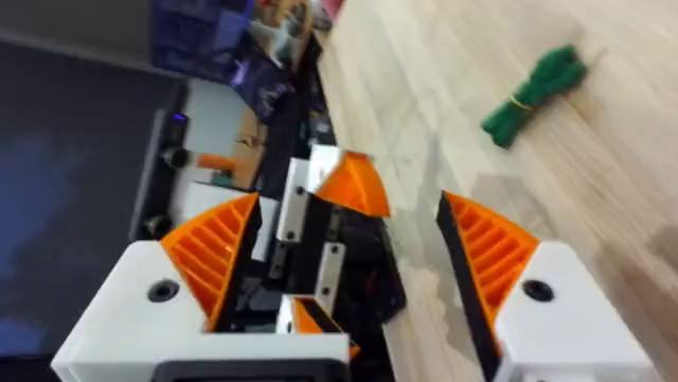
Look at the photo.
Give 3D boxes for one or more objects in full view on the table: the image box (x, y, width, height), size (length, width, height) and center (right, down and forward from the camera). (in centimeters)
- green string bundle: [482, 45, 105, 102]; [9.3, 2.5, 2.4]; [16.7, -7.7, 32.7] cm

